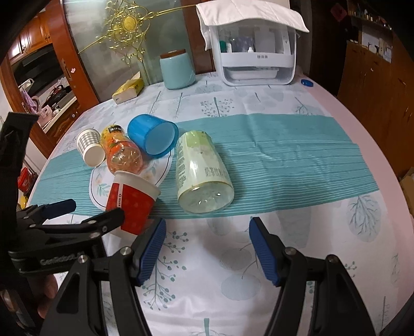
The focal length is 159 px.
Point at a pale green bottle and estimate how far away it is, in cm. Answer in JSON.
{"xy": [201, 176], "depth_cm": 16.0}
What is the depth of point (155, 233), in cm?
9.7
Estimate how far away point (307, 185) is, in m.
0.203
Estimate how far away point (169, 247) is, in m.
0.183
